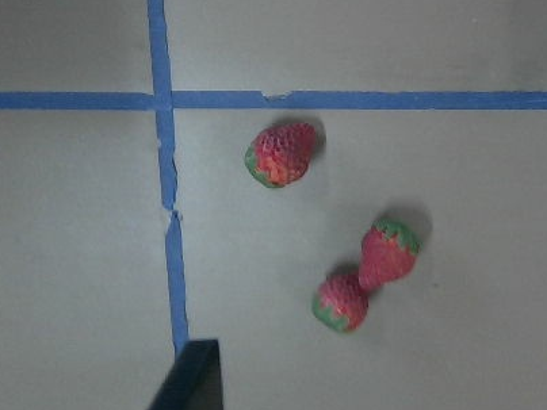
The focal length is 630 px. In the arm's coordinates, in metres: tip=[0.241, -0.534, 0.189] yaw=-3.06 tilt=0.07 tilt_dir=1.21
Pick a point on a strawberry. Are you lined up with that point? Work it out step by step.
Strawberry: at (279, 153)
Going straight down, the gripper lands at: (395, 172)
Offset right in the image: about -0.059 m
Offset up in the image: about 0.018 m
Image right, in the arm's axes = (cos(yaw), sin(yaw)) = (cos(-3.06), sin(-3.06)) = (-0.997, -0.082)
Image up, in the arm's axes = (-sin(yaw), cos(yaw)) = (0.082, -0.997)
Move = offset right * image right + offset up * image up = -0.059 * (-0.997, -0.082) + 0.018 * (0.082, -0.997) = (0.060, -0.013) m
New position = tip + move = (0.241, -0.534) + (0.060, -0.013) = (0.301, -0.547) m
Length of the move = sqrt(0.060^2 + (-0.013)^2) = 0.061 m
Lined up (within 0.02 m)? 0.061 >= 0.02, so no
